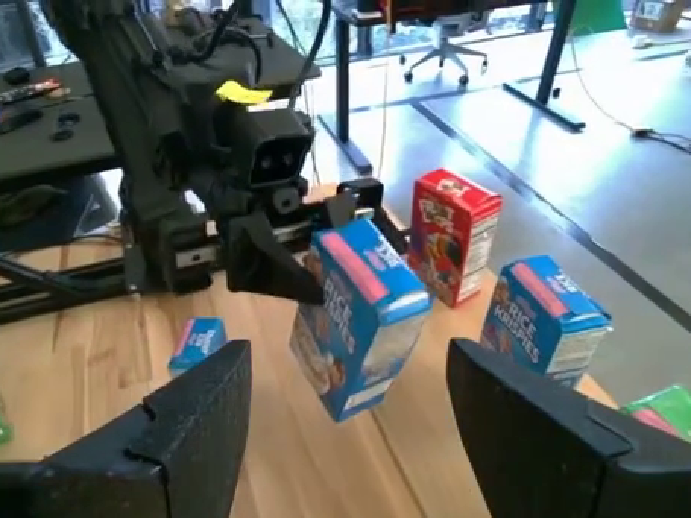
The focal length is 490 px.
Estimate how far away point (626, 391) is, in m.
1.593
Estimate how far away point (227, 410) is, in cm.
8.4
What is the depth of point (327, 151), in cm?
293.3
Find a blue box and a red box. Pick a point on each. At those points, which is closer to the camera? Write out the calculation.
Blue box: at (354, 334), depth ~ 28.5 cm
Red box: at (456, 207), depth ~ 45.3 cm
Compare the depths: 28.5 < 45.3
Closer: blue box
